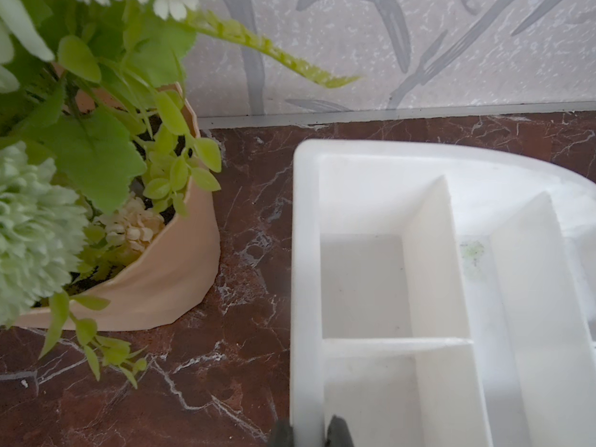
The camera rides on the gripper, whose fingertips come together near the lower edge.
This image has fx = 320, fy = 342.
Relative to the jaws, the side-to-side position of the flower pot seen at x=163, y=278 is 10.4 centimetres to the left.
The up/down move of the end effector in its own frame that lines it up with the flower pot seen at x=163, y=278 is 2.8 centimetres down.
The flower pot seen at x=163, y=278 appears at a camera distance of 22.5 centimetres.
